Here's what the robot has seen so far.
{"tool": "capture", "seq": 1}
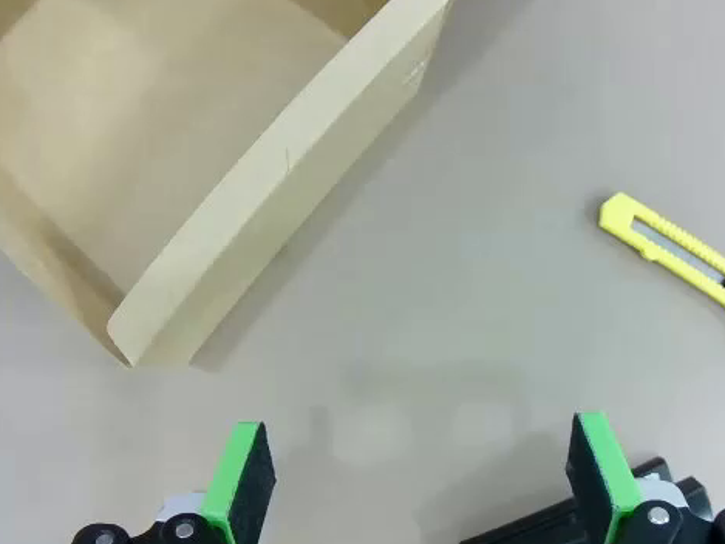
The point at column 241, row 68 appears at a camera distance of 281 mm.
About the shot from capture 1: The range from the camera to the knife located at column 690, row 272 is 271 mm.
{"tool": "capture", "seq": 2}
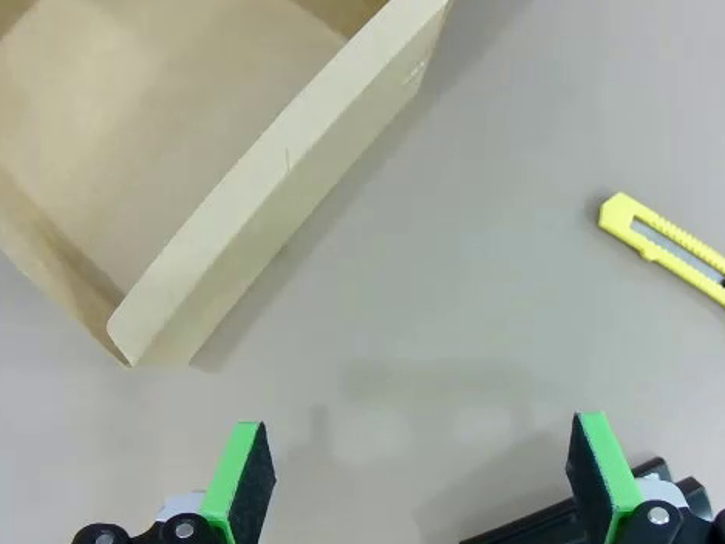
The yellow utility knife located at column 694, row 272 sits 271 mm from the camera.
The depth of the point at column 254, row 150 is 184 mm.
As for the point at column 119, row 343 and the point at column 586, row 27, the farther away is the point at column 586, row 27.
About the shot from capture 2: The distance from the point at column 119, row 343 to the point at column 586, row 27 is 301 mm.
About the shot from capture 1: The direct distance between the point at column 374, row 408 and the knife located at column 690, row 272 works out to 185 mm.
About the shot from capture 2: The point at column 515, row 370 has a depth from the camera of 266 mm.
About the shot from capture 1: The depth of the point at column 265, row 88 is 280 mm.
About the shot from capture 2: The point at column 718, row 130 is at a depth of 294 mm.
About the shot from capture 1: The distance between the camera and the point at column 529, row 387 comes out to 265 mm.
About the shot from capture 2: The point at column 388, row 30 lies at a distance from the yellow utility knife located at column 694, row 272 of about 209 mm.
